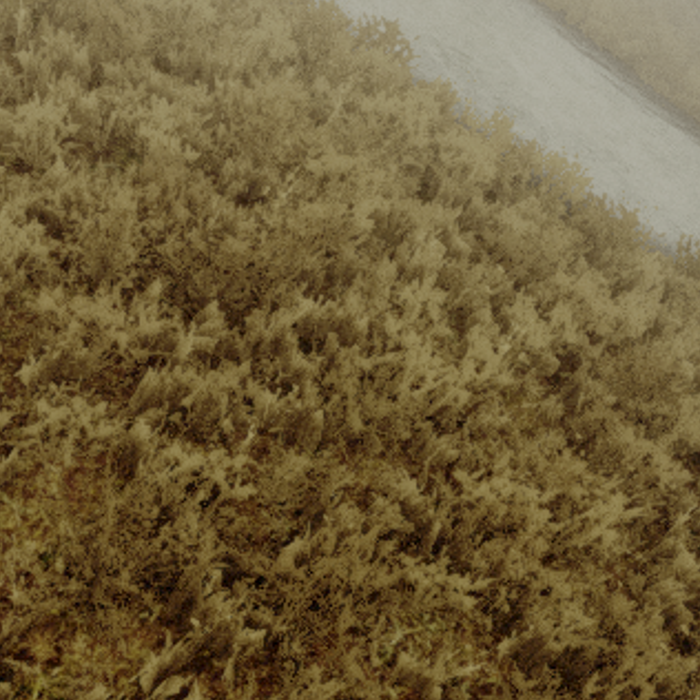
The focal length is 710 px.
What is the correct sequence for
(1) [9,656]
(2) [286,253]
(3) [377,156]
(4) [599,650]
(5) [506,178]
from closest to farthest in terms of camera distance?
1. (1) [9,656]
2. (4) [599,650]
3. (2) [286,253]
4. (3) [377,156]
5. (5) [506,178]

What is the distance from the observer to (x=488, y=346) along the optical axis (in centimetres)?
470

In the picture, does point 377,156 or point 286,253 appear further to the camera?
point 377,156

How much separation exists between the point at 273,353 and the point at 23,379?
4.47 ft

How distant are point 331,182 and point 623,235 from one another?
3230 mm

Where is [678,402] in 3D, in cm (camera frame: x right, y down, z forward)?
(253, 39, 513)

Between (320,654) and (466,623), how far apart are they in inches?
33.2

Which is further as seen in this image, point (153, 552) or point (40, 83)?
point (40, 83)

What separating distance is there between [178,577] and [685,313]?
522cm

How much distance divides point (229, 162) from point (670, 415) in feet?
12.3

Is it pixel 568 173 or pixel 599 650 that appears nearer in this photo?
pixel 599 650

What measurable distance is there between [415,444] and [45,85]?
131 inches

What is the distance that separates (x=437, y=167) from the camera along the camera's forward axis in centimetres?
643

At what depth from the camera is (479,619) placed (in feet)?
12.9

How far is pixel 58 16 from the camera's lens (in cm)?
565

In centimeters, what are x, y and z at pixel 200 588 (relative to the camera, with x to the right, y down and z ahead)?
(-57, 95, 316)

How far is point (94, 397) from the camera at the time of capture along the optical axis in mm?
3767

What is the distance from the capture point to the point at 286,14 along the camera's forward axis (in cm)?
697

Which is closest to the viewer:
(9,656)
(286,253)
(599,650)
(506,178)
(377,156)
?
(9,656)

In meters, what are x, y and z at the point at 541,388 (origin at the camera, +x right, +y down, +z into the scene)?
(1.51, 0.29, 5.39)

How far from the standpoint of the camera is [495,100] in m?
9.18

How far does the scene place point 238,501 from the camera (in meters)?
3.48

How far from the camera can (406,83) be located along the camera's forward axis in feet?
23.4
